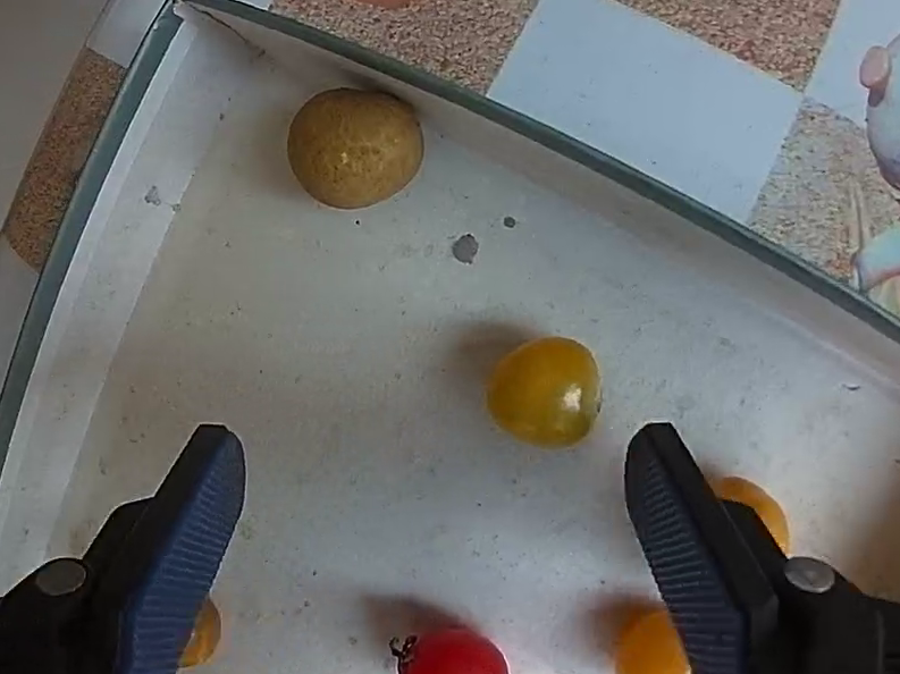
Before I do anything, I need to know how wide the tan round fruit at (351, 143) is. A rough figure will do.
Approximately 1 inch.
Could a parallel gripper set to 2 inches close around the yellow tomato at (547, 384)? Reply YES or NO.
YES
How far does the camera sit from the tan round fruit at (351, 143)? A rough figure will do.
About 5 inches from the camera.
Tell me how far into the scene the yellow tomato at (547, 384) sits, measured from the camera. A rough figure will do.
The depth is 5 inches.
